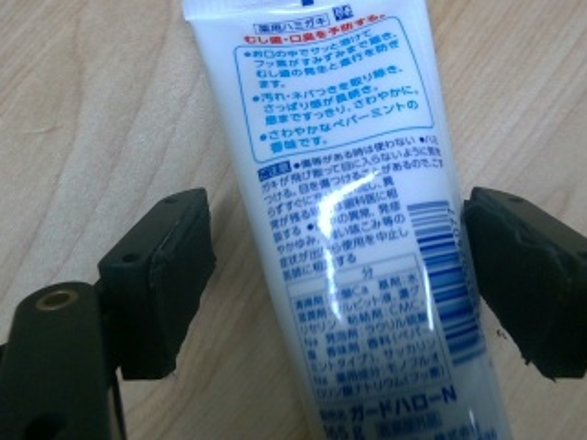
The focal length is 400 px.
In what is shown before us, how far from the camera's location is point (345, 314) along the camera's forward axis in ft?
0.27

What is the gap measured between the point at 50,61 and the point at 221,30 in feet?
0.16

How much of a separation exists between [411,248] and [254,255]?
0.145ft

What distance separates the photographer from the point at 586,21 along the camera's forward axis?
0.11 m

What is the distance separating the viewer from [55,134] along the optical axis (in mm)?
108

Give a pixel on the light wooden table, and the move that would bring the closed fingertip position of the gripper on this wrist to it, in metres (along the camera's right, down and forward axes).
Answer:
(37, 118), offset (-0.083, -0.029, -0.003)

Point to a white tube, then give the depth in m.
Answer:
(351, 228), 0.082 m

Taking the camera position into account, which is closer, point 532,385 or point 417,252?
point 417,252

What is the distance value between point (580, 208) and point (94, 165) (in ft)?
0.43

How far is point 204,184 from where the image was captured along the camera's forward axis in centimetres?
10.8

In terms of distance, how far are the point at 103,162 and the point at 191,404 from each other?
0.226 feet

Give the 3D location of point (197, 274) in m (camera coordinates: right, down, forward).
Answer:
(-0.020, 0.012, 0.086)

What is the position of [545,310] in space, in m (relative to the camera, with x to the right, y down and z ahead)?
(0.044, 0.016, 0.067)

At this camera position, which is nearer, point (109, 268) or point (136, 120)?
point (109, 268)

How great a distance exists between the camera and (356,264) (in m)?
0.08

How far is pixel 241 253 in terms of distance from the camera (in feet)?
0.35

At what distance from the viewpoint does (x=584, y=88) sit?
10.6 centimetres

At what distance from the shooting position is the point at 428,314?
0.08 m
